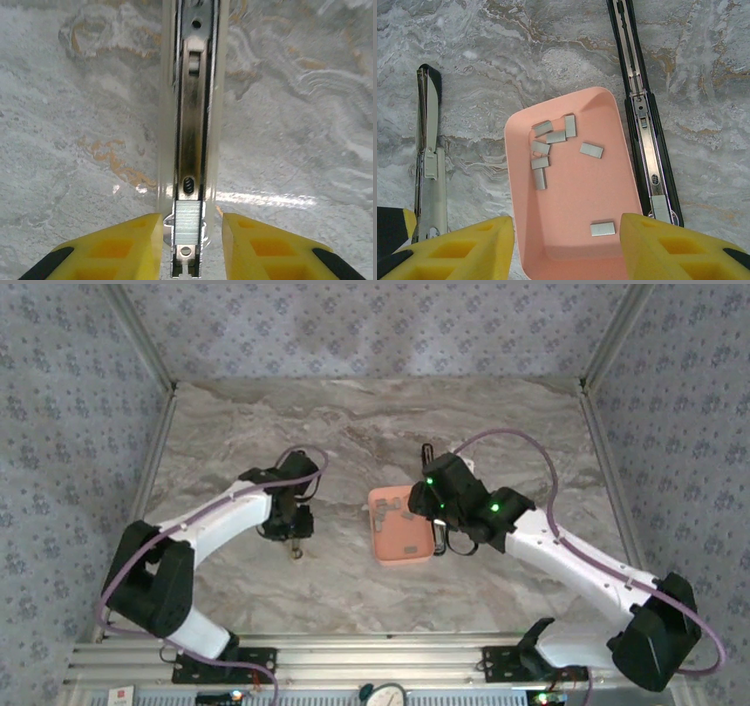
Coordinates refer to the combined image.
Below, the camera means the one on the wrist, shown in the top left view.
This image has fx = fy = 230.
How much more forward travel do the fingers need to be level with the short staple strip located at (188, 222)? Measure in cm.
1.1 centimeters
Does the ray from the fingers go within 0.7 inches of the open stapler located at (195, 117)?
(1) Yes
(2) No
(2) No
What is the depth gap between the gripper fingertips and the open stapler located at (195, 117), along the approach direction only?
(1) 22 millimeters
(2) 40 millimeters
(1) 22 millimeters
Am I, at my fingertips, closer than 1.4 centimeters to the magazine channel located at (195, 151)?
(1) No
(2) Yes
(1) No
